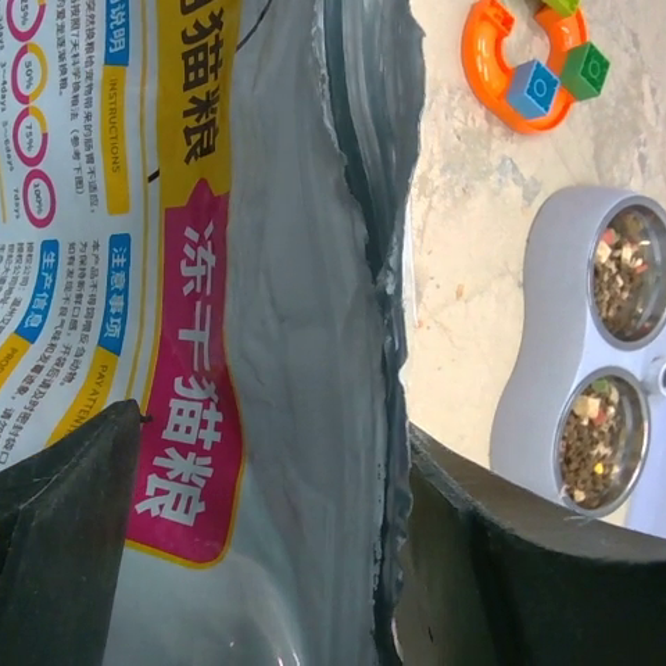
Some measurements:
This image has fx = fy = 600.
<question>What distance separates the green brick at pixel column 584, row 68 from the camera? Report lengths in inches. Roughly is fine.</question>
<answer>Approximately 19 in.</answer>
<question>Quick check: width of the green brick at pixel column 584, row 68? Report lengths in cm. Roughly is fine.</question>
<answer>Approximately 4 cm.</answer>
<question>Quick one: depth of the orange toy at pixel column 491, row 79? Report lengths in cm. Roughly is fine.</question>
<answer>Approximately 48 cm.</answer>
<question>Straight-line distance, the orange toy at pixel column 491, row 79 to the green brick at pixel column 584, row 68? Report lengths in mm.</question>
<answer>Approximately 84 mm.</answer>
